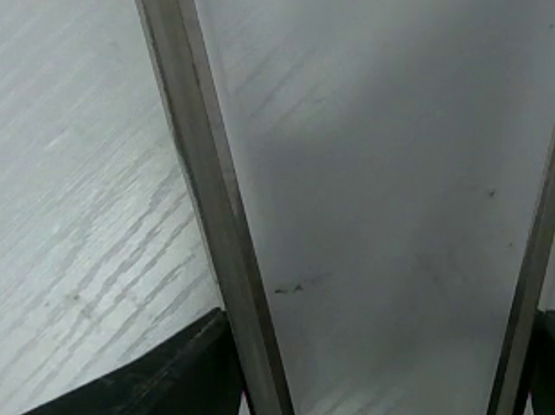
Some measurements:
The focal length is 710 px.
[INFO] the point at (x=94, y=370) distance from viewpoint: 15.9cm
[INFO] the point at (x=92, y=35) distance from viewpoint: 14.6cm
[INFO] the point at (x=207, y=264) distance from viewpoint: 15.2cm
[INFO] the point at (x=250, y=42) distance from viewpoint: 14.3cm
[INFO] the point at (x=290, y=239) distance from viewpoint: 14.9cm
